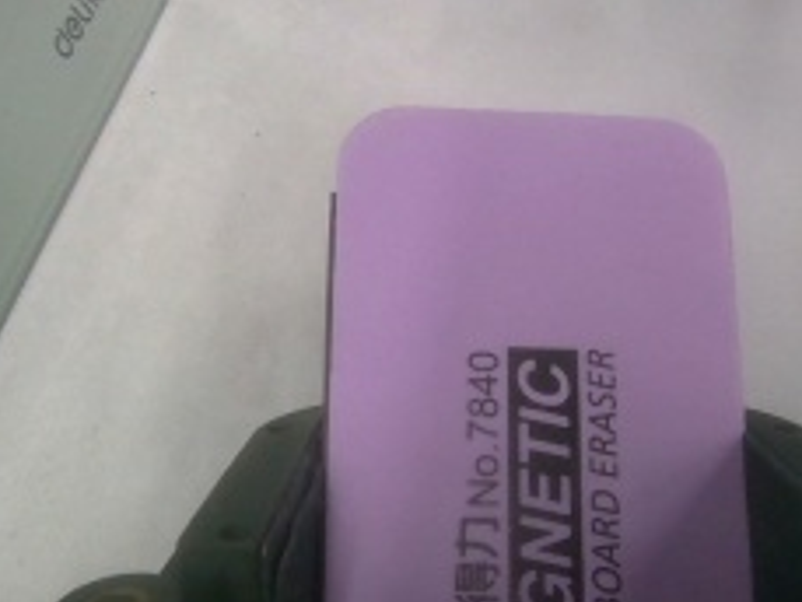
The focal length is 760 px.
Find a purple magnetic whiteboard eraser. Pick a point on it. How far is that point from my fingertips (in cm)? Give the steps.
Where the fingertips would meet: at (521, 460), depth: about 11.2 cm
Purple magnetic whiteboard eraser: at (534, 470), depth: about 7.7 cm
Ahead = object depth - fingertip depth = 7.7 - 11.2 = -3.5 cm
Right of the fingertips: about -0.2 cm
Down from the fingertips: about -0.1 cm
Straight-line distance = sqrt(ahead^2 + right^2 + down^2) = sqrt((-3.5)^2 + (-0.2)^2 + (-0.1)^2) = 3.5 cm
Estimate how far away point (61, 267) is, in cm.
13.9
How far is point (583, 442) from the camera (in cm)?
7.8
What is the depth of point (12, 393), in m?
0.131
